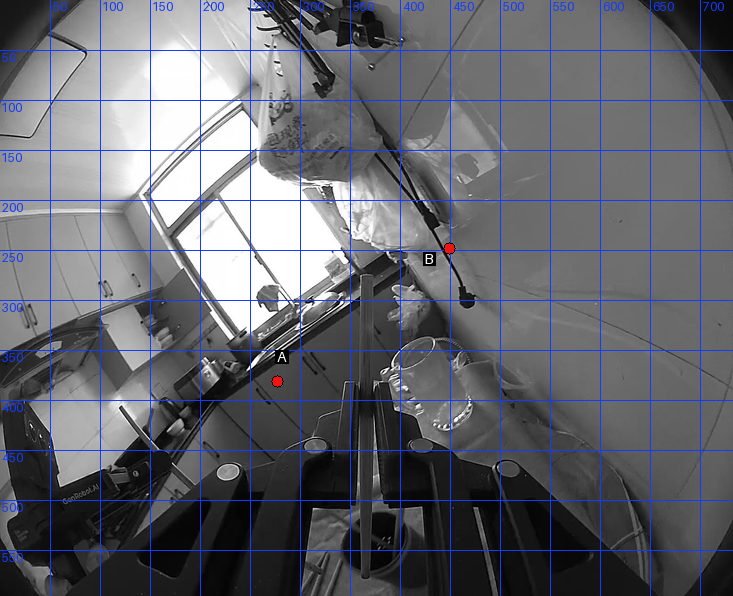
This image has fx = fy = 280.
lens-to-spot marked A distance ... 5.1 feet
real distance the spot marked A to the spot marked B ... 4.3 feet
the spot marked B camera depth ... 1.9 feet
